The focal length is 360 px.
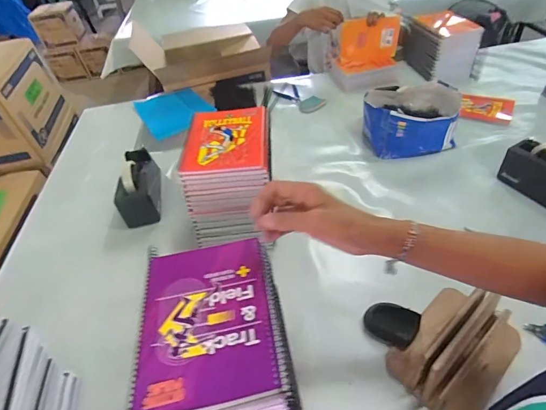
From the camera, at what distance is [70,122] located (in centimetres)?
146.1

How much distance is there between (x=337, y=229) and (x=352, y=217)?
2.1 centimetres

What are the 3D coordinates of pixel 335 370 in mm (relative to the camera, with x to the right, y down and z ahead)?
(101, 262, 580)

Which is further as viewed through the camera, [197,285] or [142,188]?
[142,188]

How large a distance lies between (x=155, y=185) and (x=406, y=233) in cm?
64.9

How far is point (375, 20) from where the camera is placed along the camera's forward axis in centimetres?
111.4

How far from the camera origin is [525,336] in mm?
565

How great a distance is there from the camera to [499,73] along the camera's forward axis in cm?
107.9

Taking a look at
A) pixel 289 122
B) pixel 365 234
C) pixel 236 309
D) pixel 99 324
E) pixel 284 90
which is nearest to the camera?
pixel 365 234

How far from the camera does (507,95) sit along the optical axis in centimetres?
101.4

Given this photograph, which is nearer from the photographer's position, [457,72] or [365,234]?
[365,234]

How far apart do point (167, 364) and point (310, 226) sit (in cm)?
21.2

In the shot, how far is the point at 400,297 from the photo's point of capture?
0.675m

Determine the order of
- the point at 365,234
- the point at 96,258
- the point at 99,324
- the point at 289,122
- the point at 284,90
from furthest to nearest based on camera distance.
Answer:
the point at 284,90 > the point at 289,122 > the point at 96,258 > the point at 99,324 > the point at 365,234

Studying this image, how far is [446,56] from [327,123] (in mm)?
439

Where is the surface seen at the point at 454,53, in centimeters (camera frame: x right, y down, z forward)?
(56.9, -47.4, 105.9)

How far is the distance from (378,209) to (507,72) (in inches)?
28.08

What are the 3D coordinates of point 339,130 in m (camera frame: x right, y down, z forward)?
(0.191, -0.213, 0.997)

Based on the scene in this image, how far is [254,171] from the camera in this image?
2.027 feet

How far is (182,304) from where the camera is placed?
44.5 cm

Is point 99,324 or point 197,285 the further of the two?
point 99,324

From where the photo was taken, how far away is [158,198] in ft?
2.751

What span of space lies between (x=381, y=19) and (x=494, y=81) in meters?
0.406
